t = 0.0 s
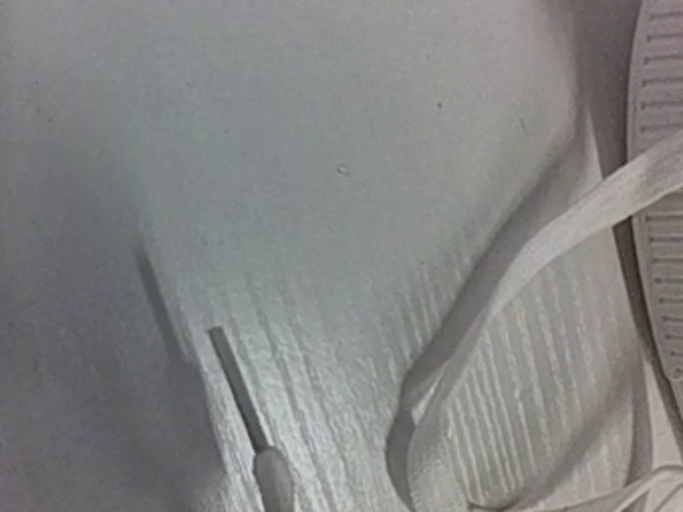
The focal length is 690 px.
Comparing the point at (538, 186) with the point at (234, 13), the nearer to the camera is the point at (234, 13).
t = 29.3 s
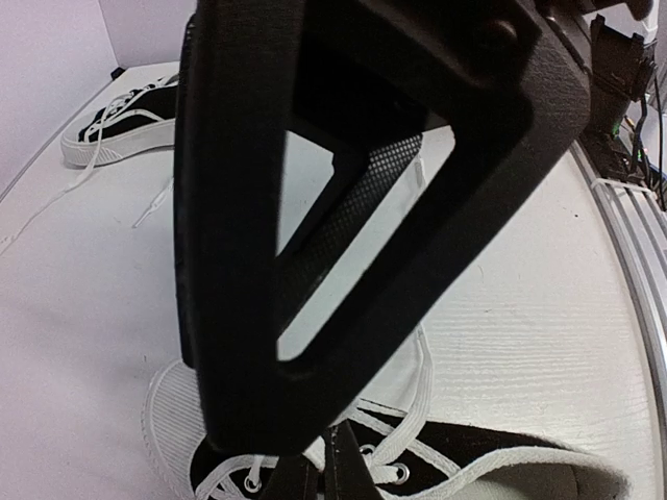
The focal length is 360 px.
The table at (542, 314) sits 0.222 metres from the camera.
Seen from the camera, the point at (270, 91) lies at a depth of 0.033 metres.
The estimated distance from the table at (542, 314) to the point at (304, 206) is 0.206 metres.
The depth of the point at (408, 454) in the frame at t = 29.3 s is 0.116 metres.
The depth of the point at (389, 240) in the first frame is 0.130 metres.
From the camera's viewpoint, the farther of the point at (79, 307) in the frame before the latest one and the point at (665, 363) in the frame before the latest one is the point at (665, 363) in the frame before the latest one.
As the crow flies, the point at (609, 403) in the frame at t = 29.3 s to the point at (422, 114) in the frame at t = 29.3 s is 0.240 metres.
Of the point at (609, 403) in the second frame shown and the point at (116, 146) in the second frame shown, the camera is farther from the point at (116, 146) in the second frame shown.
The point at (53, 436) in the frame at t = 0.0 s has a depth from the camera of 0.109 metres.
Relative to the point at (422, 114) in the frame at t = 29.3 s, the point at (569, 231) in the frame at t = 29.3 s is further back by 0.183 metres.
